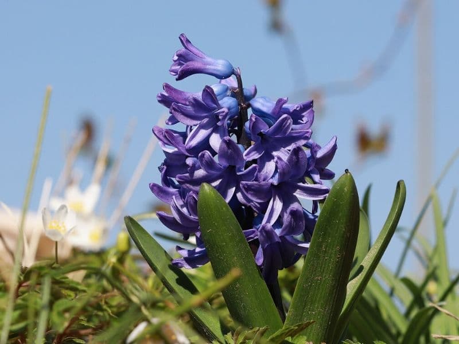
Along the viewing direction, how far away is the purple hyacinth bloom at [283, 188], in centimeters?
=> 45.8 cm.
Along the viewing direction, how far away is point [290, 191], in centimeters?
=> 45.8 cm.
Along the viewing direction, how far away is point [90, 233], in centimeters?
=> 69.5 cm.
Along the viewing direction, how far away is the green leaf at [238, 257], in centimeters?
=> 44.2 cm.
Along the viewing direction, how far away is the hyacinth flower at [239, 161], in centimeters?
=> 45.2 cm.
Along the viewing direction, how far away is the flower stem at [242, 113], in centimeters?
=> 48.7 cm.
